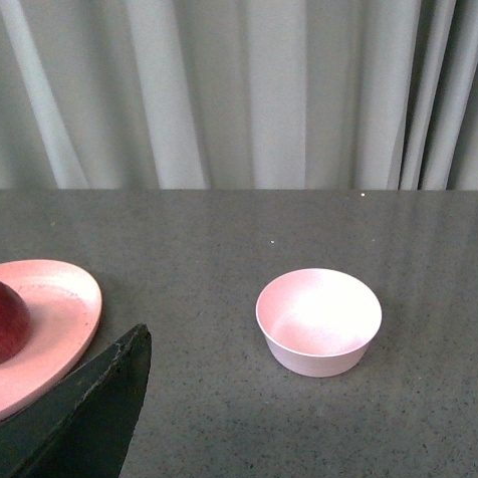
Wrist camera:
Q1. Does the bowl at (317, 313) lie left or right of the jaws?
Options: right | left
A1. right

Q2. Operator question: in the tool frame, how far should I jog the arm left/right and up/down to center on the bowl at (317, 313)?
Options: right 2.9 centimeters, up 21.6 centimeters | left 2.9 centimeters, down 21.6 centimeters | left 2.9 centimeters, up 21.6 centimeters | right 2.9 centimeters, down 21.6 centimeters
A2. right 2.9 centimeters, down 21.6 centimeters

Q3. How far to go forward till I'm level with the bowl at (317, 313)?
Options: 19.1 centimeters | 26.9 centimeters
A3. 26.9 centimeters

